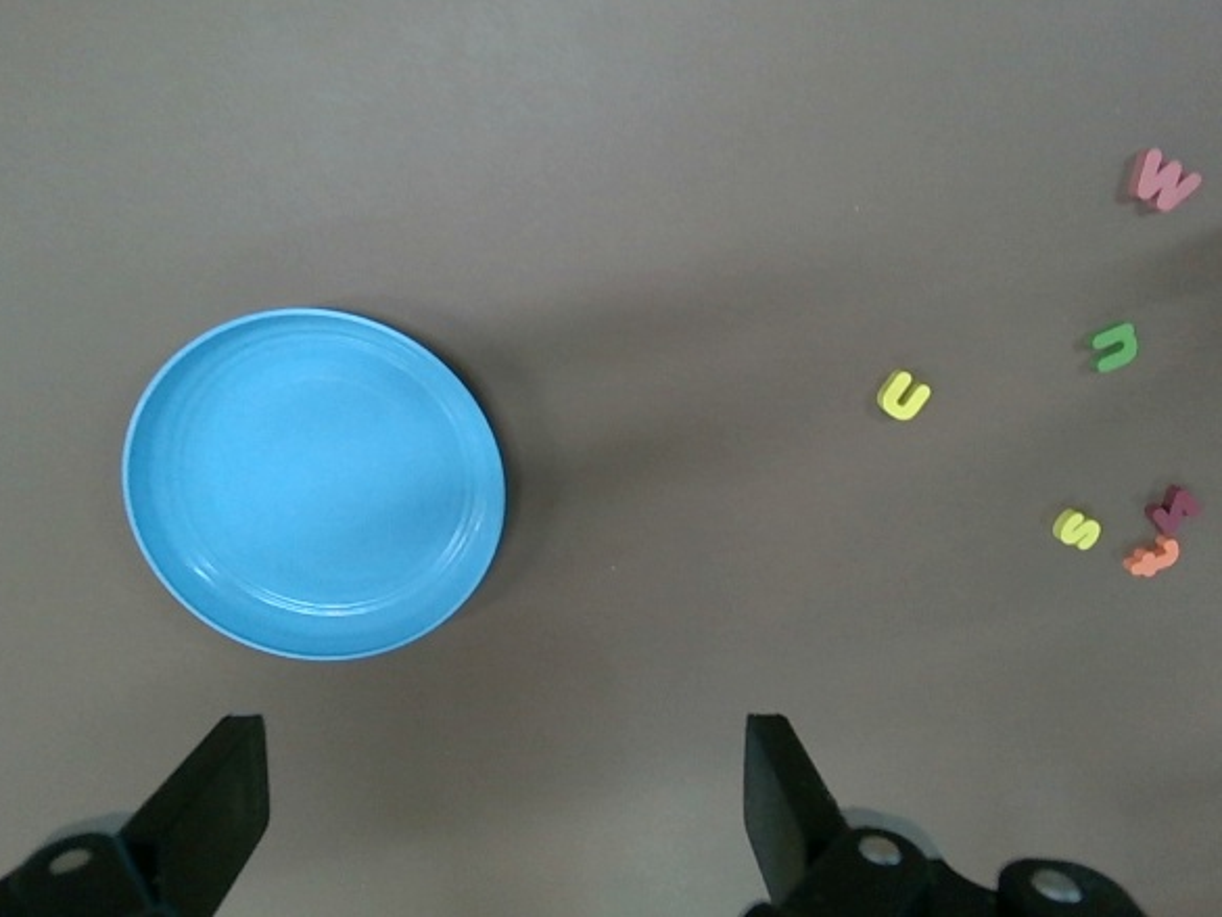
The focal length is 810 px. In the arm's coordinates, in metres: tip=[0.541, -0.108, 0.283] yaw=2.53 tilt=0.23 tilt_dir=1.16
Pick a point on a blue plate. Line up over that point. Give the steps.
Blue plate: at (314, 489)
Spot straight below the gripper: (514, 377)
Gap right in the image ≈ -0.113 m
Gap up in the image ≈ -0.058 m
Image right, in the arm's axes = (cos(yaw), sin(yaw)) = (cos(2.53), sin(2.53)) = (-0.819, 0.574)
Image up, in the arm's axes = (-sin(yaw), cos(yaw)) = (-0.574, -0.819)
Move = gap right × image right + gap up × image up = -0.113 × (-0.819, 0.574) + (-0.058) × (-0.574, -0.819) = (0.126, -0.017) m
Goal = tip + move = (0.541, -0.108) + (0.126, -0.017) = (0.667, -0.125) m
Length of the move = √(0.126² + (-0.017)²) = 0.127 m
Lined up before the move (within 0.02 m)? 0.127 ≥ 0.02, so no
